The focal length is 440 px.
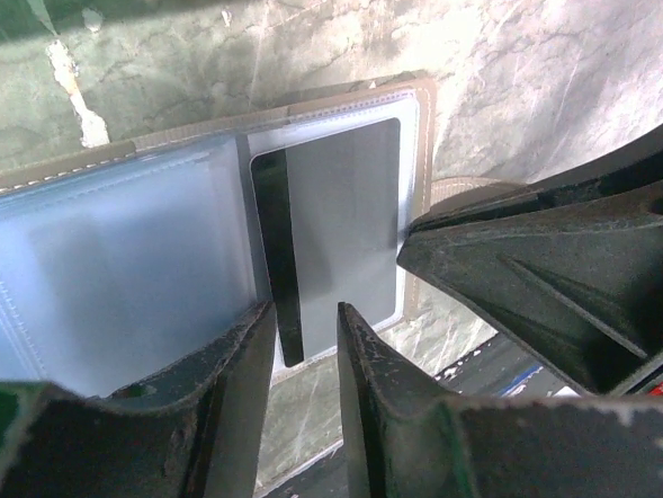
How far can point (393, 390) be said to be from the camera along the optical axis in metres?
0.078

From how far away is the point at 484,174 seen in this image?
195 mm

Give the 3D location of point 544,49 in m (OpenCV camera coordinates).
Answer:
(0.087, -0.082, 0.182)

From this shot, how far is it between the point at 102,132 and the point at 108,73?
0.53 inches

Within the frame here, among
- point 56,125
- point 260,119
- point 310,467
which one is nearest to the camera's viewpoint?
point 56,125

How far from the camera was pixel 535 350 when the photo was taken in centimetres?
14.6

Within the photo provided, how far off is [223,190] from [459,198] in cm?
10.8

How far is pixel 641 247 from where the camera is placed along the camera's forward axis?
0.123 m

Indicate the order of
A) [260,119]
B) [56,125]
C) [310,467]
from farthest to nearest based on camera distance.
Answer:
1. [310,467]
2. [260,119]
3. [56,125]

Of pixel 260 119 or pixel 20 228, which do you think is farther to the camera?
pixel 260 119

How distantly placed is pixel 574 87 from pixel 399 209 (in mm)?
109

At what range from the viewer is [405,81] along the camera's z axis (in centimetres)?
15.0

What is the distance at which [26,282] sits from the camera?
0.108 meters

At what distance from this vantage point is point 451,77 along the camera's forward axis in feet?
0.527

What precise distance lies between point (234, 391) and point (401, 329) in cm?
13.3

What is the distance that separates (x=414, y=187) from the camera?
0.568 feet

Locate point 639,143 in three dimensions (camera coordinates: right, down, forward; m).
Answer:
(0.096, -0.033, 0.139)

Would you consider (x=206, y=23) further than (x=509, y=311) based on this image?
No

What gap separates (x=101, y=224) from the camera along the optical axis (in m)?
0.113

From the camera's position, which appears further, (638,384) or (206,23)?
(638,384)

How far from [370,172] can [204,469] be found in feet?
0.373

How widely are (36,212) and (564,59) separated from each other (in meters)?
0.207

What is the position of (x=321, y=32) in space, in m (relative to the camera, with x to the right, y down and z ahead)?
(-0.003, -0.061, 0.125)
